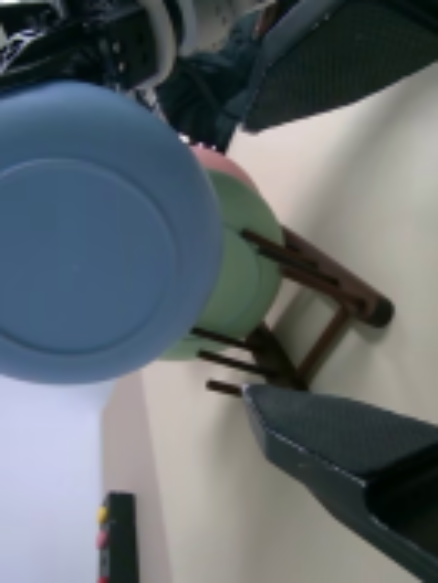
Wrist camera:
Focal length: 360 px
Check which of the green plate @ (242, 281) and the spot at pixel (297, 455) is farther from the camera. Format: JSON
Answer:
{"value": "green plate @ (242, 281)"}
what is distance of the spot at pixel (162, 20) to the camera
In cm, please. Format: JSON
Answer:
{"value_cm": 22.6}
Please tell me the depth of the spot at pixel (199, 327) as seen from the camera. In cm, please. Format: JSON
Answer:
{"value_cm": 34.3}
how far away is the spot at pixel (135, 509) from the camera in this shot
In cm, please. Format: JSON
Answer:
{"value_cm": 55.2}
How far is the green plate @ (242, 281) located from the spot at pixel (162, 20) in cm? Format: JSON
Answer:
{"value_cm": 20.6}
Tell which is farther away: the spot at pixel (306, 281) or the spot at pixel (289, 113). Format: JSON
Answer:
{"value": "spot at pixel (306, 281)"}
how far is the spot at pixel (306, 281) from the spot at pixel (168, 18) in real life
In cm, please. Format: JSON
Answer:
{"value_cm": 20.3}
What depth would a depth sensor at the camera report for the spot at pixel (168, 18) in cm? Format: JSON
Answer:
{"value_cm": 23.0}
